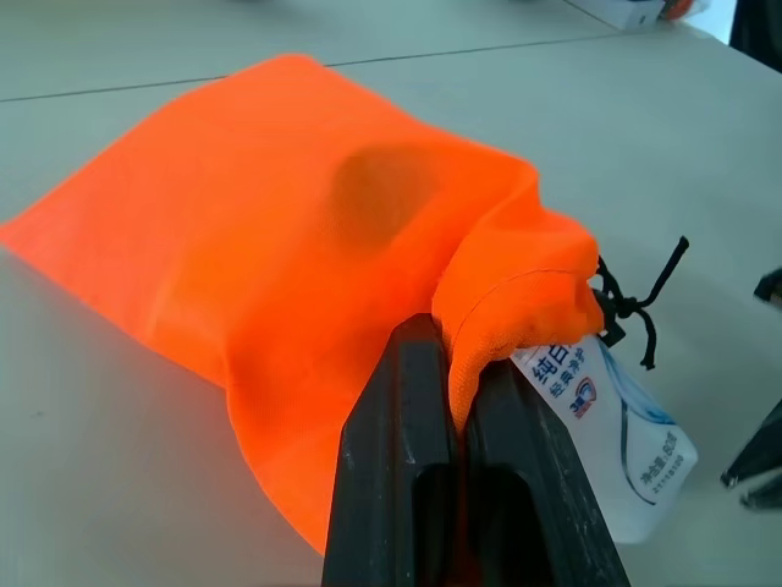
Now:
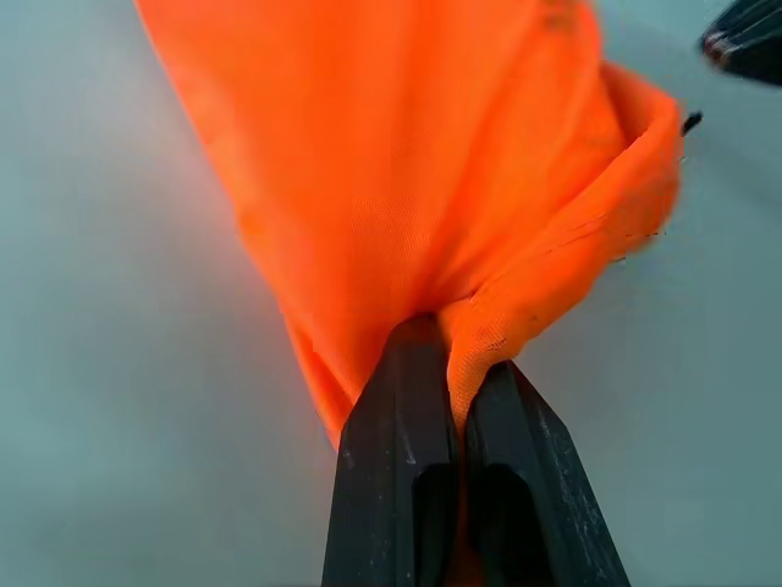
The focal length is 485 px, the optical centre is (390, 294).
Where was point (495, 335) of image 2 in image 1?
moved
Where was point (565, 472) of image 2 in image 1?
on the gripper
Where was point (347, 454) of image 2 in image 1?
on the gripper
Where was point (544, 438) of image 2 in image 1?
on the gripper
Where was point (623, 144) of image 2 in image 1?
hidden
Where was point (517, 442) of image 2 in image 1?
on the gripper
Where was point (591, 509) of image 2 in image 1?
on the gripper
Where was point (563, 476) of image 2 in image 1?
on the gripper
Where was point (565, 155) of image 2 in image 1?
hidden
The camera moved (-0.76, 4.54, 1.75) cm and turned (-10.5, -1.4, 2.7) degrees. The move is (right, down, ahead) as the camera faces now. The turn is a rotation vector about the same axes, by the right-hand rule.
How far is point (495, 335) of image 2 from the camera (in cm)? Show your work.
Same point in image 1: it moved, so can't triangulate
Estimated depth ≈ 7.0 cm
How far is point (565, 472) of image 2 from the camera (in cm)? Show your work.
Same point in image 1: it moves with the camera, so can't triangulate
Estimated depth ≈ 6.0 cm
